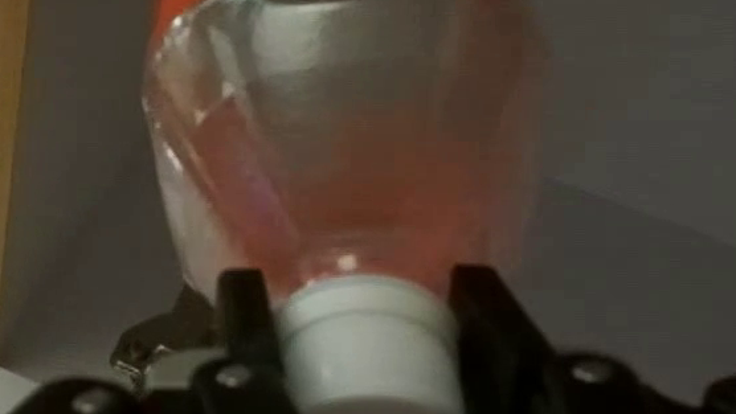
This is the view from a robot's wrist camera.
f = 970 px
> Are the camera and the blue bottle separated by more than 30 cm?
not visible
> Any cap in view?
yes
